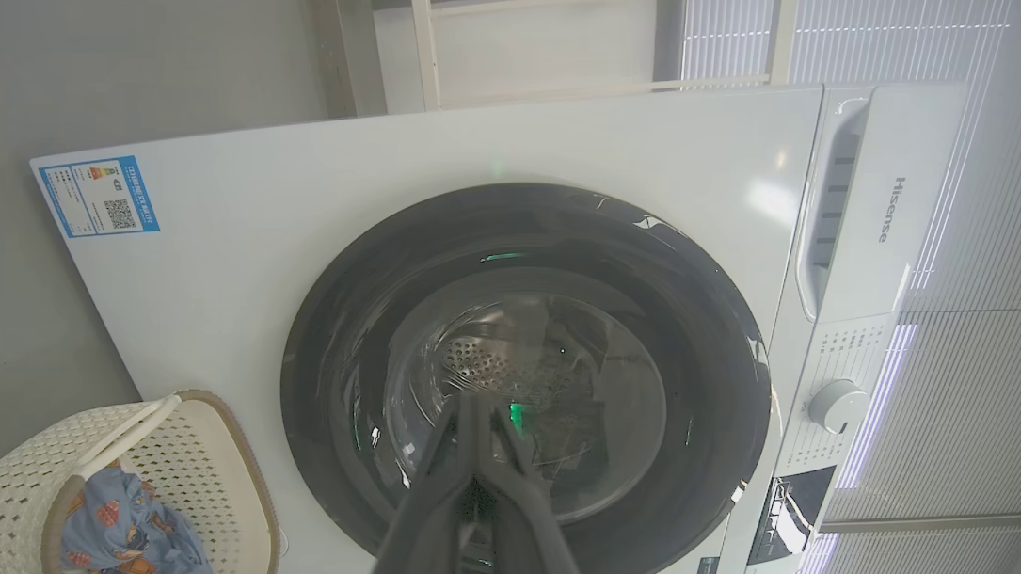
1. To pick up the knob @ [835, 406], how wide is it across (centimetres)?
5.1 centimetres.
2. If I'm looking through this camera, how far away is the door @ [328, 369] (centimetres)?
44.7 centimetres.
3. Need the farther of the knob @ [835, 406] and the basket @ [7, 501] from the camera.
The knob.
